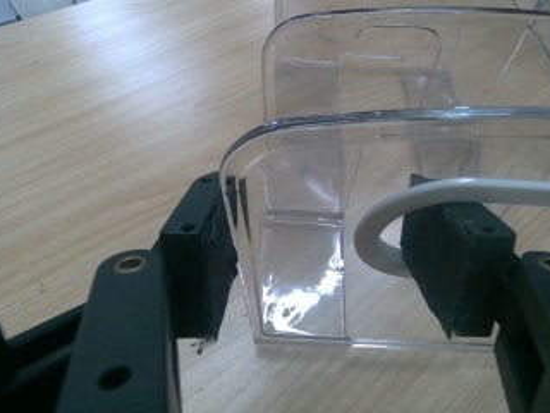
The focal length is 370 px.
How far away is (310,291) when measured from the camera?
0.658 ft

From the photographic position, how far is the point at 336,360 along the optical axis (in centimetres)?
18.0

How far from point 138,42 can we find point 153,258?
1.065ft

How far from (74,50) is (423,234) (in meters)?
0.355

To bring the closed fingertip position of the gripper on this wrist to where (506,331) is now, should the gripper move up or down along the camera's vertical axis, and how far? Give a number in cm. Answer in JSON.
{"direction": "down", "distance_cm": 2.3}

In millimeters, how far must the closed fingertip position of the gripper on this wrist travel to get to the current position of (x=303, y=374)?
102

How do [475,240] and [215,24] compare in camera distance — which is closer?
[475,240]

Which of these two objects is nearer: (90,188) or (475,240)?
(475,240)

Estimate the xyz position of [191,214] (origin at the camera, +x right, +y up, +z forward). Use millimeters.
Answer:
(-19, -2, 86)

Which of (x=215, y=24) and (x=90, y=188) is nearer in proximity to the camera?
(x=90, y=188)

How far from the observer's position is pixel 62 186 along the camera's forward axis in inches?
9.77

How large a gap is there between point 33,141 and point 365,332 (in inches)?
10.12

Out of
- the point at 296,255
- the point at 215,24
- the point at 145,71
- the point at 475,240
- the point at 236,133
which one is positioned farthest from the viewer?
the point at 215,24

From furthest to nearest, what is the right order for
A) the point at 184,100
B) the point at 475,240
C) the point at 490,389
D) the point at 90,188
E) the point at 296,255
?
the point at 184,100 > the point at 90,188 > the point at 296,255 > the point at 490,389 > the point at 475,240

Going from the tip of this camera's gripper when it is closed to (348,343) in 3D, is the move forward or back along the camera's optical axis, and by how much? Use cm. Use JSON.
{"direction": "forward", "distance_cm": 7.4}

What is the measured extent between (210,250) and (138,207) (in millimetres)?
169

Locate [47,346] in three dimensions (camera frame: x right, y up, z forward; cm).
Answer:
(-4.2, -2.6, 7.1)

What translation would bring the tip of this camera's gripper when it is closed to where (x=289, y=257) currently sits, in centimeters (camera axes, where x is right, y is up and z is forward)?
(-0.8, -2.7, 10.2)

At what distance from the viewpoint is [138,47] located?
1.112ft

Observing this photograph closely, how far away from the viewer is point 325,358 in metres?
0.180

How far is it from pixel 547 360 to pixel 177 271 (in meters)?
0.070

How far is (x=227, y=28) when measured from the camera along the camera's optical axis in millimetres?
355

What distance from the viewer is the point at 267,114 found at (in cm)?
28.3

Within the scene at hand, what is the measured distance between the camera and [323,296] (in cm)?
19.9

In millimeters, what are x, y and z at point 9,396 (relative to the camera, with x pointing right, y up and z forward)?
(-43, -31, 63)

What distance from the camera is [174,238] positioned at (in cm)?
7.9

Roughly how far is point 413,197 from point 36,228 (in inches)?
8.88
